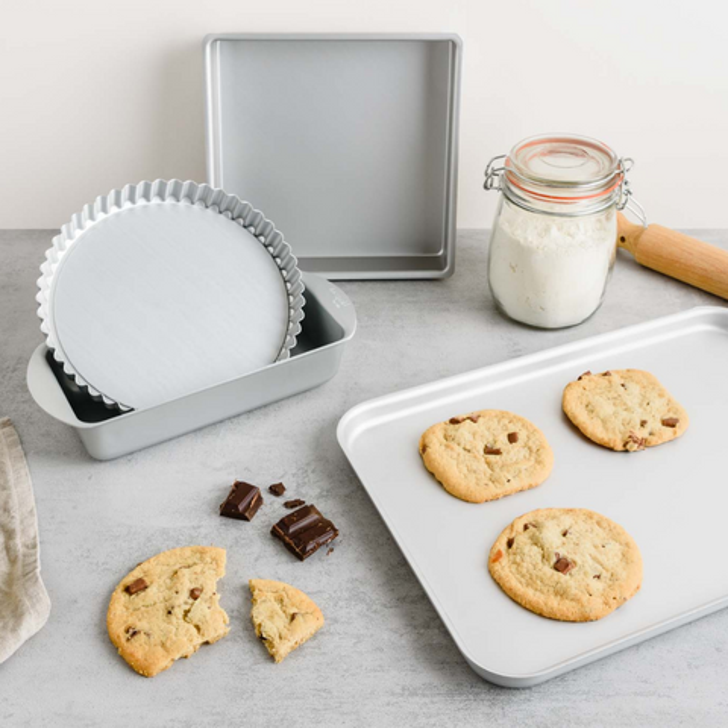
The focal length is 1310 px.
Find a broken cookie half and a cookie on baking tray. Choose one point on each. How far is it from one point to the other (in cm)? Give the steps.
Broken cookie half: at (167, 608), depth ≈ 91.3 cm
Cookie on baking tray: at (566, 563), depth ≈ 93.3 cm
Offset across the image ≈ 28.2 cm
Depth offset = 93.3 - 91.3 = 2.0 cm
Distance = sqrt(offset across the image^2 + depth offset^2) = sqrt(28.2^2 + 2.0^2) = 28.3 cm
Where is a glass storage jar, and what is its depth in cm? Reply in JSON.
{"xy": [554, 228], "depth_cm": 110.5}
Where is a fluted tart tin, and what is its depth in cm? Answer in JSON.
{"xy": [169, 293], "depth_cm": 105.0}
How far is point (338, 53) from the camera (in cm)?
116.5
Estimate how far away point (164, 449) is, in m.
1.04
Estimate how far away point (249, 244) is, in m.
1.09
